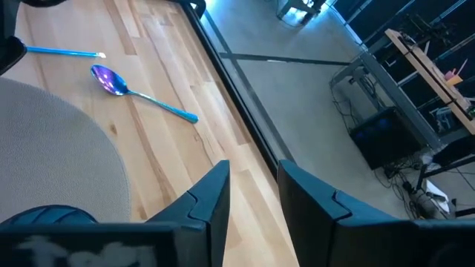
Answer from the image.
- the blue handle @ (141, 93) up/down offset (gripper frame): 3.6 cm down
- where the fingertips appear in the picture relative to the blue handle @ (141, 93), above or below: below
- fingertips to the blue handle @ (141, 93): 39.7 cm
